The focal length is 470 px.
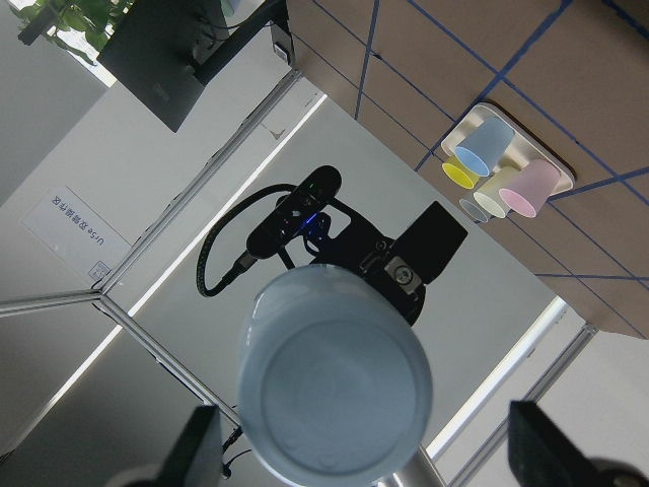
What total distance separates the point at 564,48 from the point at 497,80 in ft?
0.528

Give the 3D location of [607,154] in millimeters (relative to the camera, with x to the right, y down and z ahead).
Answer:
(409, -129, 685)

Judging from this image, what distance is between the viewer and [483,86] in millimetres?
777

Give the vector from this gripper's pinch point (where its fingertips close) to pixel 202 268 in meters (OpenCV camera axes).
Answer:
(-0.118, -0.037, 0.242)

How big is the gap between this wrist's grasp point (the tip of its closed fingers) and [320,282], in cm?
4.6

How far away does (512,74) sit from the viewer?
0.694m

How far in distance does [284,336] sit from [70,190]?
2.922 m

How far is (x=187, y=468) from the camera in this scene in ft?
0.368

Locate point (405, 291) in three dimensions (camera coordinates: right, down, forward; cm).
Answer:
(3.3, 2.0, 19.8)

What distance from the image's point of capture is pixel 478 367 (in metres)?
2.521

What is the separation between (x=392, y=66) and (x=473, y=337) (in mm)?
1899

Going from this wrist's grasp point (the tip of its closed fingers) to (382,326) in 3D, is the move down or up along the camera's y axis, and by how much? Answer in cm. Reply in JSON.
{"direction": "up", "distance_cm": 3.3}

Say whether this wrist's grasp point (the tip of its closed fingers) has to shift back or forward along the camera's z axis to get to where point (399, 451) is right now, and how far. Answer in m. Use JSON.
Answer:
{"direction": "back", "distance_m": 0.021}

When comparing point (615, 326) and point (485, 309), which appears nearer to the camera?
point (615, 326)

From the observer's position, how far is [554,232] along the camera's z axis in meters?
1.052

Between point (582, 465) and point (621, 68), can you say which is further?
point (621, 68)

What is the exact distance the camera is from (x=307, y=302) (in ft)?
0.463

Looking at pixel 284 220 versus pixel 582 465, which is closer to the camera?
pixel 582 465

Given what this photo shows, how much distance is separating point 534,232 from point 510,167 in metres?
0.279

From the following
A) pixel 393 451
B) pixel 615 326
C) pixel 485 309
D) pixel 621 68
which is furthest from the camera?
pixel 485 309

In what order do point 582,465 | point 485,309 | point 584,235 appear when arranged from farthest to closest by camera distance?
point 485,309
point 584,235
point 582,465

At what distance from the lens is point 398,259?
23.0cm

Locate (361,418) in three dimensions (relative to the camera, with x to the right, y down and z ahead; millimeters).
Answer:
(10, 51, 139)

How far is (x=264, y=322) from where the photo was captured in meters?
0.147

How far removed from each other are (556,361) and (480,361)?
117.8 cm

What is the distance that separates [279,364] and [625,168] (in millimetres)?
722

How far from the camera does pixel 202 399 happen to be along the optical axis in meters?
1.395
